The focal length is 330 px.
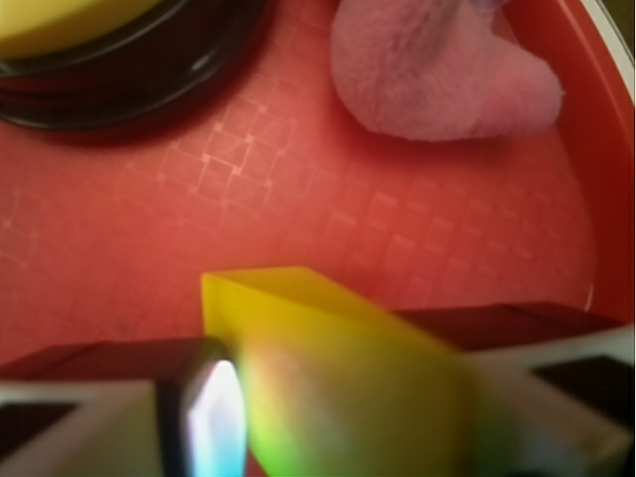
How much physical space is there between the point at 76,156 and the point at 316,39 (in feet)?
0.221

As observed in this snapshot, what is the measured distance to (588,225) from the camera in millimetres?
90

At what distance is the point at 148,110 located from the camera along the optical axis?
7.1 cm

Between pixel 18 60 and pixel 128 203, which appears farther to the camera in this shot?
pixel 128 203

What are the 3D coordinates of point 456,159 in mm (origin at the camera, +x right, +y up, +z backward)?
(41, 22, -86)

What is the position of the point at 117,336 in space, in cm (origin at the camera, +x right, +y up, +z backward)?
(-4.5, -2.3, -7.9)

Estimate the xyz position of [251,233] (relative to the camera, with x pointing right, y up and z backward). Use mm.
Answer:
(-12, 3, -81)

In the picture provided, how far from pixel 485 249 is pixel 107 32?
98 mm

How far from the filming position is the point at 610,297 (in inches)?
3.44

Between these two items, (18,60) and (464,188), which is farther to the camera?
(464,188)

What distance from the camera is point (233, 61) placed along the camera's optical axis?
0.076m

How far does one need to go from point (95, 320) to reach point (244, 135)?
59mm

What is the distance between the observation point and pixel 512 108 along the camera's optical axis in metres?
0.063

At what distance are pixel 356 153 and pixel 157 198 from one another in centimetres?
5.1

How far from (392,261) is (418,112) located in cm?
3.8

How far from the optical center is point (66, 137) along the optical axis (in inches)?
3.03

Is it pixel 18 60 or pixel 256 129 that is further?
pixel 256 129

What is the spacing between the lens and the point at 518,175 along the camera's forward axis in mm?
88

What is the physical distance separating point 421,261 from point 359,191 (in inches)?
0.97

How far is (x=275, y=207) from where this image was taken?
0.268 feet

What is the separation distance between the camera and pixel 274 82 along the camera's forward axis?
8.1cm
